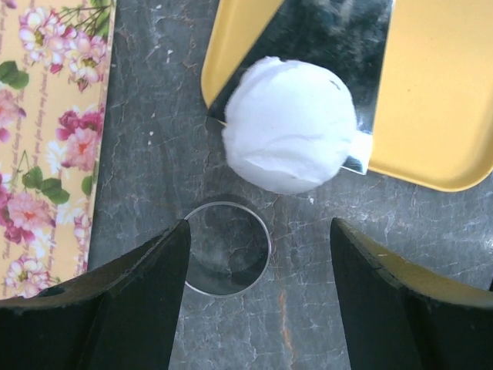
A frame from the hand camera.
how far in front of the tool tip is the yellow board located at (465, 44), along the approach ~14.6 cm
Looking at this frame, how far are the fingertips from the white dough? ~4.5 cm
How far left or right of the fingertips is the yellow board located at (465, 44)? Right 14.7 cm
